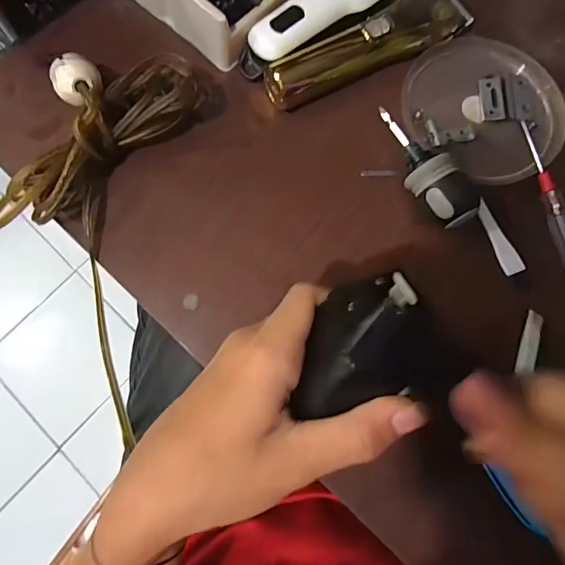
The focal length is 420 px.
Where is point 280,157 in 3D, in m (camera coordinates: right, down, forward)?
(-0.003, -0.104, 0.332)

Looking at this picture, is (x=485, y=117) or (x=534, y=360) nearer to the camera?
(x=534, y=360)

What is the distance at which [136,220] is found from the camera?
32.0 cm

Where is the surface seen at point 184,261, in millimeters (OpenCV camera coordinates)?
(-77, -19, 321)

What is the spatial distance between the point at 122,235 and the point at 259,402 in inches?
7.59

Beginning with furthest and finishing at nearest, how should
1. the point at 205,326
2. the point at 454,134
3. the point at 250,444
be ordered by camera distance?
the point at 454,134 → the point at 205,326 → the point at 250,444

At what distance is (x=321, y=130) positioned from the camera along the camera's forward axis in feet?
1.12

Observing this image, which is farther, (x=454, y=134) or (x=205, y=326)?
(x=454, y=134)

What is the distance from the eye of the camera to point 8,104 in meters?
0.33

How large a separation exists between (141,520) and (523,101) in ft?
1.31

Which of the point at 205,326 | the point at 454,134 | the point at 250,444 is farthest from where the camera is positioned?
the point at 454,134

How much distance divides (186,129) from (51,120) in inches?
4.35

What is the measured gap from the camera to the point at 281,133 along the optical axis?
33.5 centimetres

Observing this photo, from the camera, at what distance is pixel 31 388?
1139mm

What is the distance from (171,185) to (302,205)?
0.348ft

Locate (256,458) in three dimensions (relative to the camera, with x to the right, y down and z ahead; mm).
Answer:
(-12, 71, 186)

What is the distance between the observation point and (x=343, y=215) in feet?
1.08

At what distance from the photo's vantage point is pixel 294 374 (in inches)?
7.41

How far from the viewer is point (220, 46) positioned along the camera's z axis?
0.32 m

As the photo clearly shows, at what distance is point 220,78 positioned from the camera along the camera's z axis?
0.34 m

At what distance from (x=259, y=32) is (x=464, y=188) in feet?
0.66

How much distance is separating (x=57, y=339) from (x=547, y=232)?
1.20 meters
